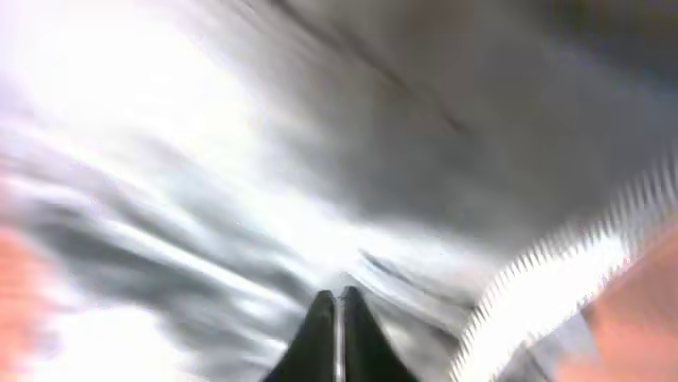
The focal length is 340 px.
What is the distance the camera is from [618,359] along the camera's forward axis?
0.153 meters

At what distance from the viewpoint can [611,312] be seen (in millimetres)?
149

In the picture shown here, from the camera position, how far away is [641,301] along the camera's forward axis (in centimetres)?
14.5

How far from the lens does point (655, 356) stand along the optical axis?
0.149 metres

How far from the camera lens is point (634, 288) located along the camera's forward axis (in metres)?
0.144

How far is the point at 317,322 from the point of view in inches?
2.92

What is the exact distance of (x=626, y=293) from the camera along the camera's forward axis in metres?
0.145

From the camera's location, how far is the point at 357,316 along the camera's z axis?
0.077 m
